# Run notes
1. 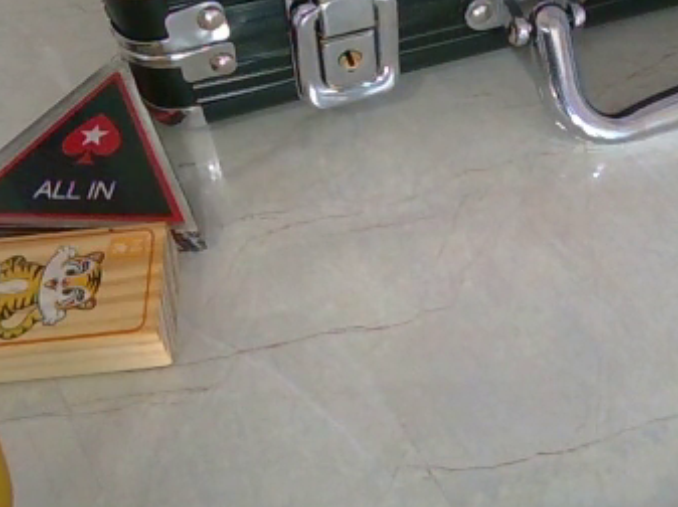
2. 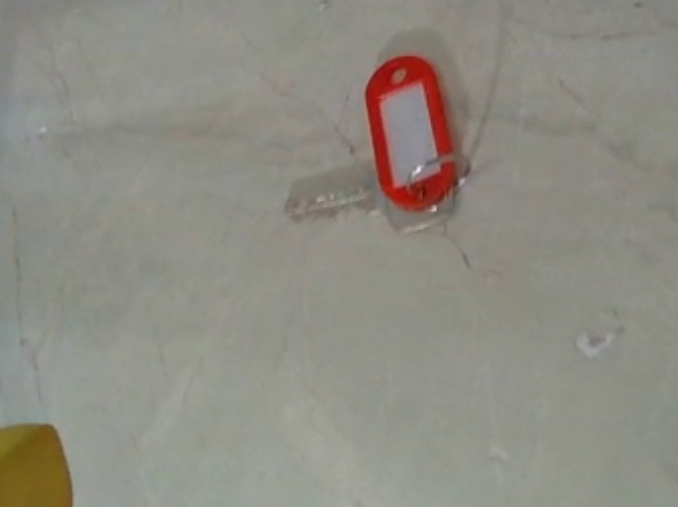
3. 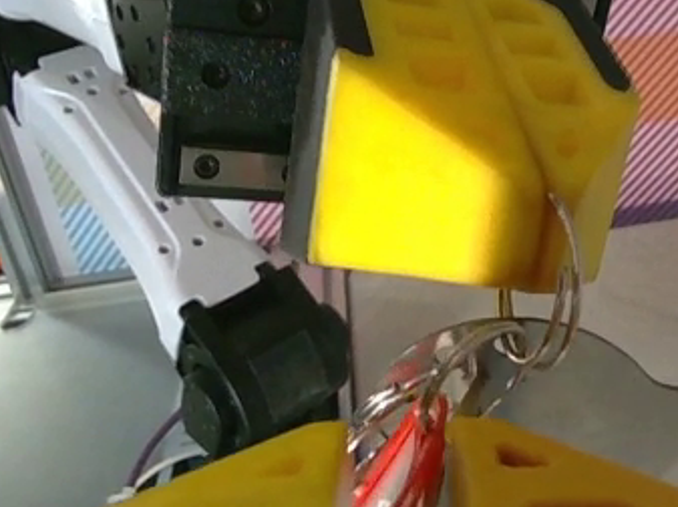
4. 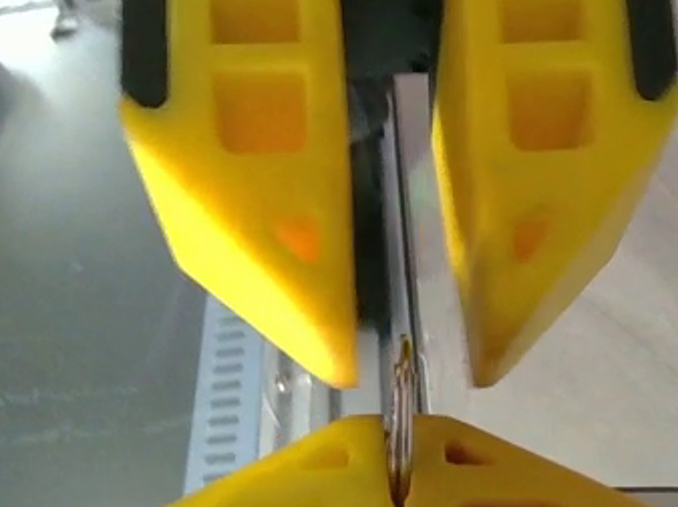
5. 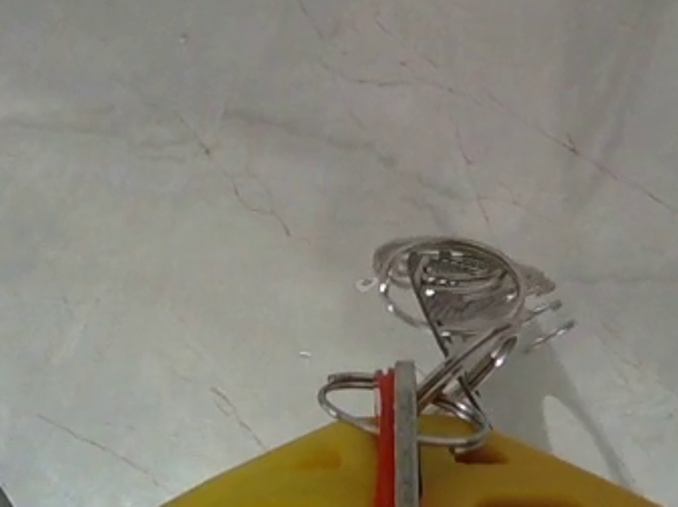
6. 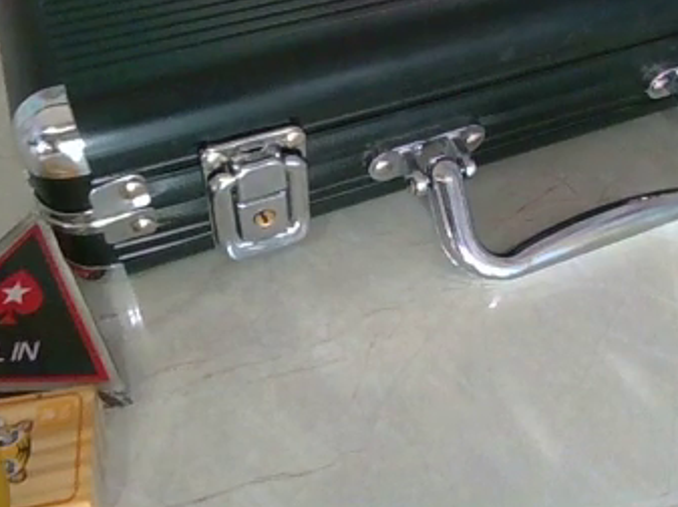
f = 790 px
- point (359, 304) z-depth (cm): 22.4
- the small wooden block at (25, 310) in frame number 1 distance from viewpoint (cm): 17.2
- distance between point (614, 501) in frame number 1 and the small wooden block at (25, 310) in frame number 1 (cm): 12.6
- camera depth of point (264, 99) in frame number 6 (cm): 19.0
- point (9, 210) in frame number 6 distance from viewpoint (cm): 24.7
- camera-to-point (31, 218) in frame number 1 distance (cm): 19.5
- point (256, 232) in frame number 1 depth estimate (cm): 19.6
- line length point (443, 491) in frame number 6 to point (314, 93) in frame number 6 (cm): 10.1
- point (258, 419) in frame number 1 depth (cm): 17.0
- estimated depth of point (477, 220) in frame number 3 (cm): 10.3
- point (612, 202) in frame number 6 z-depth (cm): 24.5
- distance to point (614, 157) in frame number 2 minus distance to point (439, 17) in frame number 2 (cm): -3.5
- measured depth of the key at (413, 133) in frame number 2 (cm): 21.9
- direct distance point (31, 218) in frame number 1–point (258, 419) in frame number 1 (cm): 7.6
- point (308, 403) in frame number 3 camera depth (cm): 42.3
